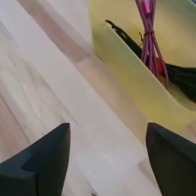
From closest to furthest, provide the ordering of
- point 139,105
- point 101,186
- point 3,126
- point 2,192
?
1. point 2,192
2. point 101,186
3. point 3,126
4. point 139,105

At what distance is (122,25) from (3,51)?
6.94 inches

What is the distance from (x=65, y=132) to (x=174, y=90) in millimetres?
211

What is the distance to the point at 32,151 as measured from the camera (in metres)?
0.072

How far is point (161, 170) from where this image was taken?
0.297 ft

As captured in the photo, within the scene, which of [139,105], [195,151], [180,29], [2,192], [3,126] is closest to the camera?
[2,192]

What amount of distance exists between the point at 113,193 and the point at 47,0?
322 mm

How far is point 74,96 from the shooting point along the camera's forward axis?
0.250 m

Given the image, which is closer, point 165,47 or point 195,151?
point 195,151

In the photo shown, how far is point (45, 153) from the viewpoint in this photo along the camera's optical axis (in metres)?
0.071

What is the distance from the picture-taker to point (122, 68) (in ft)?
0.806

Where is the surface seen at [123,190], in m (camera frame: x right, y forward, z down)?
(0.024, 0.197, 0.088)

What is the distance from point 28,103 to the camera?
23.9 cm

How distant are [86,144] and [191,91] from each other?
0.145 meters

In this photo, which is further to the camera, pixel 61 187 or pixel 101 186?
pixel 101 186

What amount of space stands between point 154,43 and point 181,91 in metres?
0.071

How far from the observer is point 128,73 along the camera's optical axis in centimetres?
23.9

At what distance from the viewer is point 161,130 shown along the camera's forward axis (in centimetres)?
9.4

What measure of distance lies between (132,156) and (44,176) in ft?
0.538

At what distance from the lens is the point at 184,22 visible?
288 mm

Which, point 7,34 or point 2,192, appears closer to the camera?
point 2,192

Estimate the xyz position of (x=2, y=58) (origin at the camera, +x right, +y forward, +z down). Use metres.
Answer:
(-0.129, 0.272, -0.053)

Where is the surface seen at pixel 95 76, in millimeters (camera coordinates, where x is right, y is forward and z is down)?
(-3, 270, -28)
